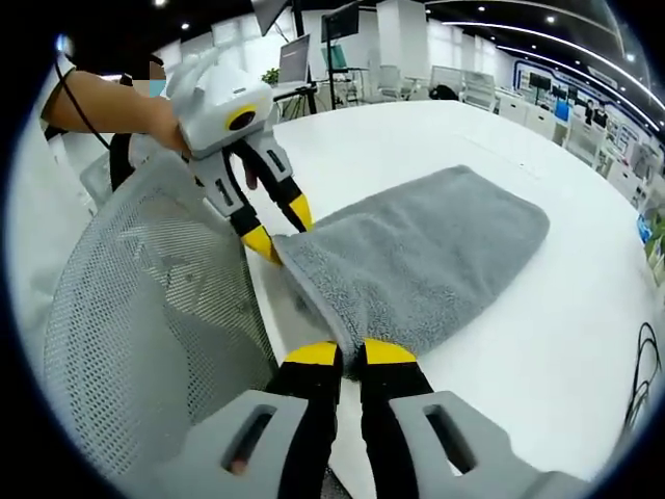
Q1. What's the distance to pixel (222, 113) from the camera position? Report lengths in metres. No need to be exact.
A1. Along the camera's viewing axis, pixel (222, 113) is 0.12 metres out.

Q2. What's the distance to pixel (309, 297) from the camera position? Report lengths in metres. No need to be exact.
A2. Along the camera's viewing axis, pixel (309, 297) is 0.14 metres out.

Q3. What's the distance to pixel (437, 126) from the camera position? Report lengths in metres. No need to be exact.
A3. Along the camera's viewing axis, pixel (437, 126) is 0.56 metres out.

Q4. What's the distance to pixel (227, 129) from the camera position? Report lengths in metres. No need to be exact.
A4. Along the camera's viewing axis, pixel (227, 129) is 0.13 metres out.

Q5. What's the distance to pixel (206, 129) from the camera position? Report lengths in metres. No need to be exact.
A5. Along the camera's viewing axis, pixel (206, 129) is 0.12 metres out.

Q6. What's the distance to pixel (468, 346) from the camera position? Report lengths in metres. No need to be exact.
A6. Along the camera's viewing axis, pixel (468, 346) is 0.16 metres out.

